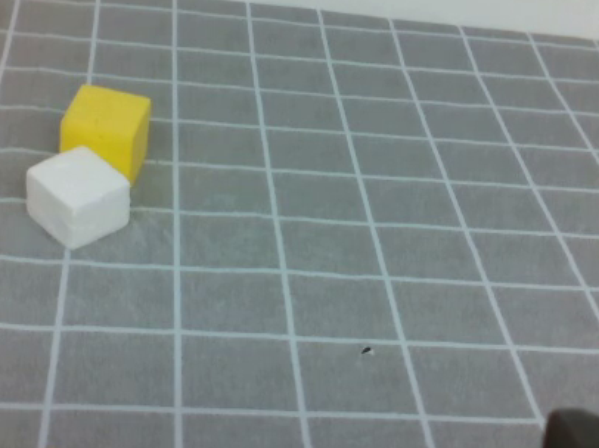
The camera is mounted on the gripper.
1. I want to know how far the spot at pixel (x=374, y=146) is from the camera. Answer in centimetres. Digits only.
50.1
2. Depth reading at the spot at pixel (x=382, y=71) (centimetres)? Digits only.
56.6
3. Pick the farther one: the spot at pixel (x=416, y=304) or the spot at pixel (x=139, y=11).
spot at pixel (x=139, y=11)
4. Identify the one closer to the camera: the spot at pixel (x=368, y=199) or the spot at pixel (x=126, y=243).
spot at pixel (x=126, y=243)
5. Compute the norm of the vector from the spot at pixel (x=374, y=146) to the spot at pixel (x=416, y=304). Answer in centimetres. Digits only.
12.1
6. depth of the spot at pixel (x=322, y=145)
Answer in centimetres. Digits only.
49.3
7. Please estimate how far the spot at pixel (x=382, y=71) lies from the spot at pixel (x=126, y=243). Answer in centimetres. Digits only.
23.4
